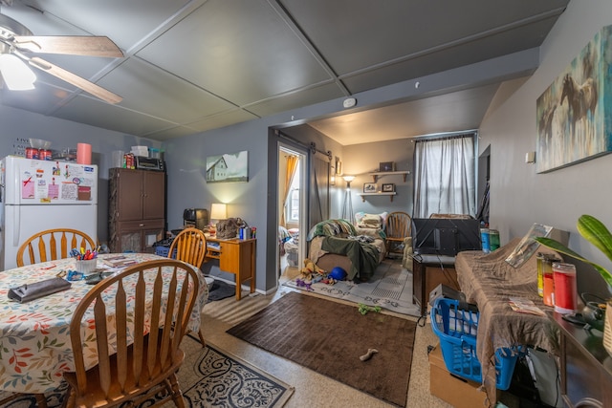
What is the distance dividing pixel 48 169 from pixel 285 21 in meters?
3.15

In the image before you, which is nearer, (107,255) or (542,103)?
(542,103)

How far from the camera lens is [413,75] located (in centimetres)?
204

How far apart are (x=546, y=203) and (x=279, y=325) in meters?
2.33

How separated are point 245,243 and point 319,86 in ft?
6.64

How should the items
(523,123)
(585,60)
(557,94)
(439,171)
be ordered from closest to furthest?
(585,60) → (557,94) → (523,123) → (439,171)

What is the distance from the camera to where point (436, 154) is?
462 cm

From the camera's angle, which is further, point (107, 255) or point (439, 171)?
point (439, 171)

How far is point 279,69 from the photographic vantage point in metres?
1.94

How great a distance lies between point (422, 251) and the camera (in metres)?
2.39

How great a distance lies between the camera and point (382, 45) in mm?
1653

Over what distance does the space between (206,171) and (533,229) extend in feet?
12.7

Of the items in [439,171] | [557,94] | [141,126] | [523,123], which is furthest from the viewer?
[439,171]

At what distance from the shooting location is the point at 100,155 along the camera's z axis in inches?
138

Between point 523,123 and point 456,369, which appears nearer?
point 456,369

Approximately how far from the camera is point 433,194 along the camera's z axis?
468 cm

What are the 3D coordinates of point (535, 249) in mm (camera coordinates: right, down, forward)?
(1359, 272, 1339)

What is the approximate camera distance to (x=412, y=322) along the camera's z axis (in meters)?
2.30

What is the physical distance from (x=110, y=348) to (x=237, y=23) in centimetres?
190

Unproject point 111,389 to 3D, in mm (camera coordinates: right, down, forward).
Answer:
(-824, 785, 955)

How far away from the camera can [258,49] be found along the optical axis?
5.53ft

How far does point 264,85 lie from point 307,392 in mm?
2538

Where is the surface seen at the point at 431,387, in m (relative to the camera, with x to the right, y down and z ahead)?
(0.81, 1.18, 1.45)
